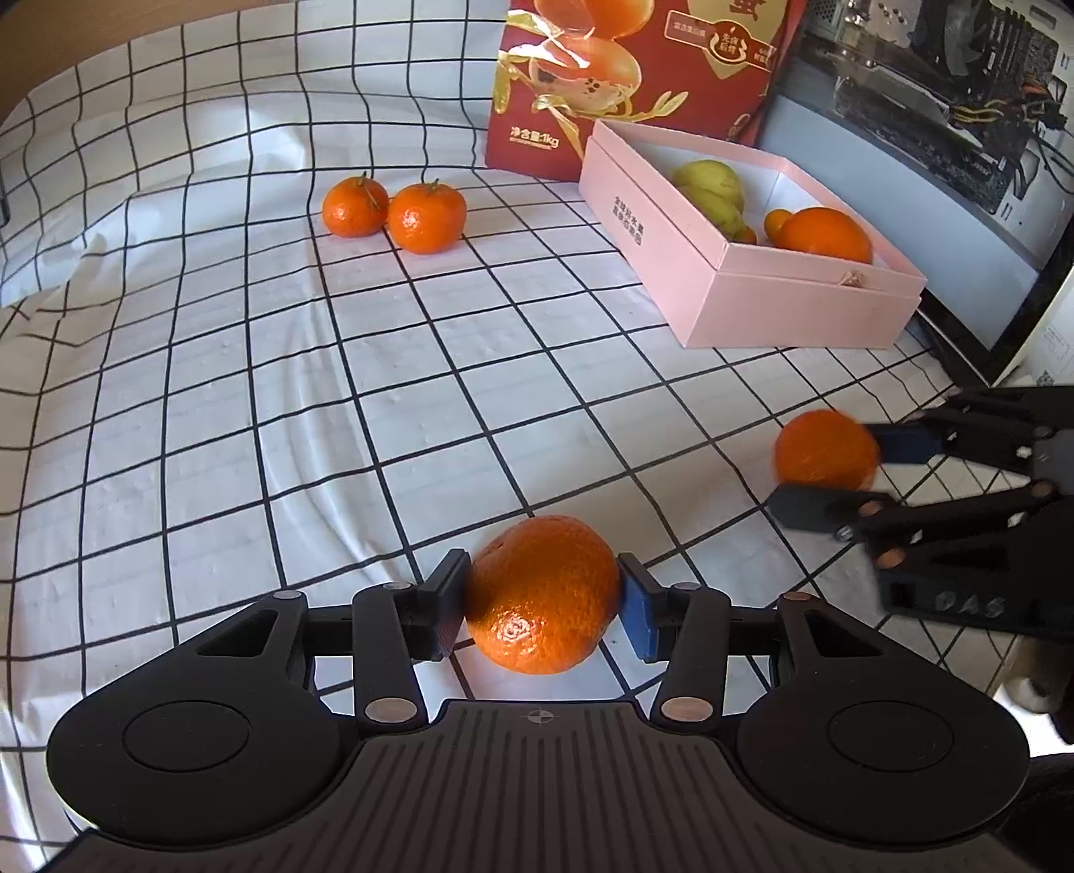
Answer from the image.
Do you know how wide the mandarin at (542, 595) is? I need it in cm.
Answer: roughly 3.9 cm
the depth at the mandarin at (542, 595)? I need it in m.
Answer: Around 0.119 m.
